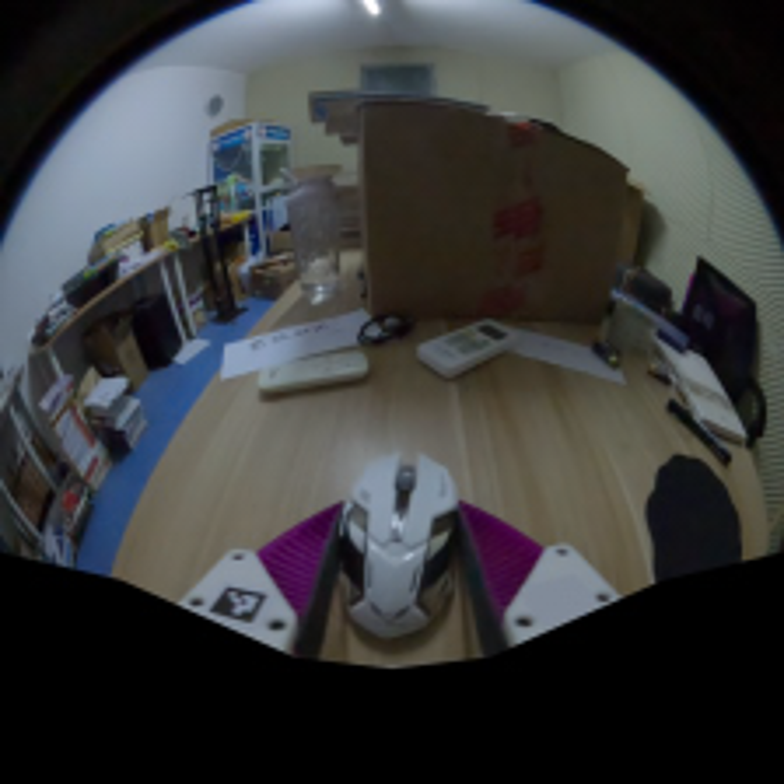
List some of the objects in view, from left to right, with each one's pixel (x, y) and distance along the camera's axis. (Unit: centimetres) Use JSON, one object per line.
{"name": "white paper sheet", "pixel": [250, 355], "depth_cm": 37.2}
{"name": "brown cardboard box", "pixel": [278, 274], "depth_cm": 234.2}
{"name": "clear glass vase", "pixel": [313, 204], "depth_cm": 39.5}
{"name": "white remote control", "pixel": [327, 369], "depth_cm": 32.1}
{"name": "black cable", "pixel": [379, 330], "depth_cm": 39.4}
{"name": "white electronic device", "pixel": [467, 348], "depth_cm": 33.9}
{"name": "brown cardboard box", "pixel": [467, 211], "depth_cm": 33.0}
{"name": "white paper sheet", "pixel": [582, 358], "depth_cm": 35.8}

